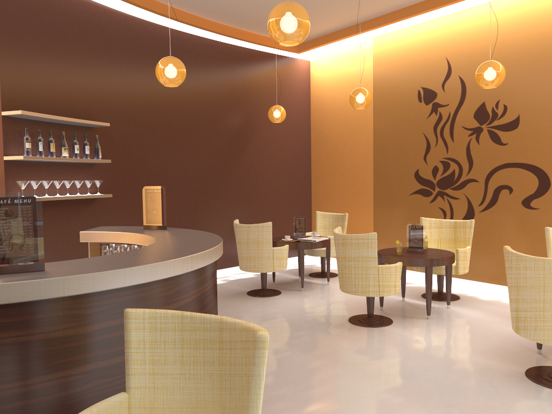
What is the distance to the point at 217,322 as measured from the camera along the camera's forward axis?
2004 millimetres

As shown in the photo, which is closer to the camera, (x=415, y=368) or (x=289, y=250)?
(x=415, y=368)

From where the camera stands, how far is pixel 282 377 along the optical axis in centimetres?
377

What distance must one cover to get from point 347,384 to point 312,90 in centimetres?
648

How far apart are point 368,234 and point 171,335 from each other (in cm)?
306

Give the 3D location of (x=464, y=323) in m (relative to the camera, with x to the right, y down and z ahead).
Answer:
(2.02, 1.24, 5.10)

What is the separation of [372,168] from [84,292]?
6276 mm

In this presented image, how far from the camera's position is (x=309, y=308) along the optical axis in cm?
577

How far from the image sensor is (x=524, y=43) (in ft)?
19.8

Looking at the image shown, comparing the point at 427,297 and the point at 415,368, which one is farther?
the point at 427,297

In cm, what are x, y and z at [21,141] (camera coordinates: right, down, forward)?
(-267, -69, 501)

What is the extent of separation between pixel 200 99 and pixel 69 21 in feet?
7.54

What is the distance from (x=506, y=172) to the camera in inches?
247

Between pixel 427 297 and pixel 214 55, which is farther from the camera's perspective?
pixel 214 55

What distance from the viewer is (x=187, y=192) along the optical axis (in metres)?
7.31

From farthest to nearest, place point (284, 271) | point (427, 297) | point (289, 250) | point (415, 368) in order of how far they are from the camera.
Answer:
point (289, 250)
point (284, 271)
point (427, 297)
point (415, 368)

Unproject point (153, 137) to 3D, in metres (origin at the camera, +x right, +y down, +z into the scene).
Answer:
(-1.74, -0.99, 6.80)

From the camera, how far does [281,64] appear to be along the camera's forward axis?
28.3 ft

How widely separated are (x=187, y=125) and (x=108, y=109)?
4.59 ft

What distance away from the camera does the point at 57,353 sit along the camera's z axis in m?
2.38

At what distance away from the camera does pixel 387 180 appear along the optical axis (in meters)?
7.80

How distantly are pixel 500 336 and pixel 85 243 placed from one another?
475cm

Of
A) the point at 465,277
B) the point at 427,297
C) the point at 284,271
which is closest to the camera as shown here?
the point at 427,297
